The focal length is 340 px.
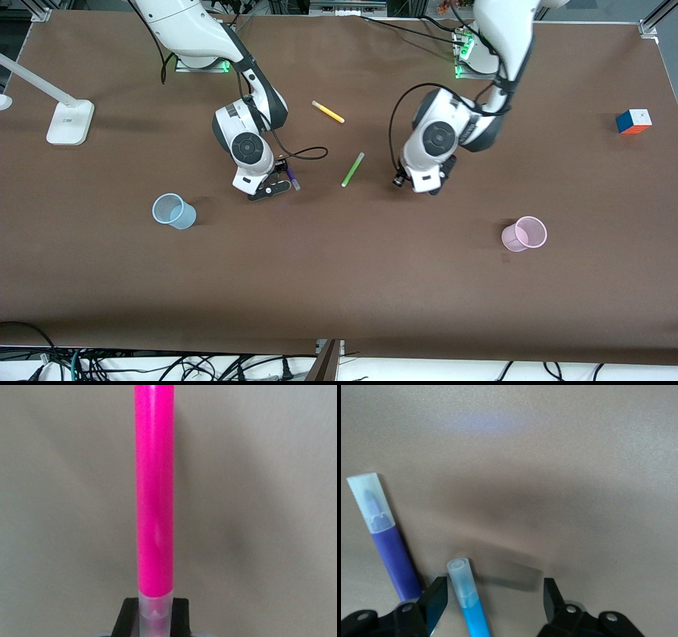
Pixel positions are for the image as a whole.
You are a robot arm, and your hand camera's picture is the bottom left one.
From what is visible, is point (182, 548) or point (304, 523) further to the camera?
point (182, 548)

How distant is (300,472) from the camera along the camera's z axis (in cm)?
20.8

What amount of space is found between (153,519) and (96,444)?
11.5 centimetres

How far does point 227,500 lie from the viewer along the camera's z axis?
0.728 feet

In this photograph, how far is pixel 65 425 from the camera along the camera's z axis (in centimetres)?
22.6

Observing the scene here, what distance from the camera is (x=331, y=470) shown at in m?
0.204

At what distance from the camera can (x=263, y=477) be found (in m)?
0.213

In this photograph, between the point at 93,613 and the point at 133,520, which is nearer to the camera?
the point at 133,520

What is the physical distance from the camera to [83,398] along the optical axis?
21.8cm

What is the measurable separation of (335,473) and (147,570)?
5.36 inches

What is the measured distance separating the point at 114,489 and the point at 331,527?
0.472 feet

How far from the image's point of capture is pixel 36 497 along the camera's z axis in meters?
0.247

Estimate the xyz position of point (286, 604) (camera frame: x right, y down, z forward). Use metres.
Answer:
(0.081, 0.064, 0.238)

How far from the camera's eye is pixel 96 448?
22.7cm

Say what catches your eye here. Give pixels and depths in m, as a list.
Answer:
- pink marker [156, 482]: 0.126 m
- plain brown table [331, 451]: 0.201 m

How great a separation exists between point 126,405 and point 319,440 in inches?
4.73

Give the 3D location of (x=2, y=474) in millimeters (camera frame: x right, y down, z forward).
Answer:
(-119, -27, 246)

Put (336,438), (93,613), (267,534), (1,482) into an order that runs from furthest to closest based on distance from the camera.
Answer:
(93,613) → (1,482) → (267,534) → (336,438)
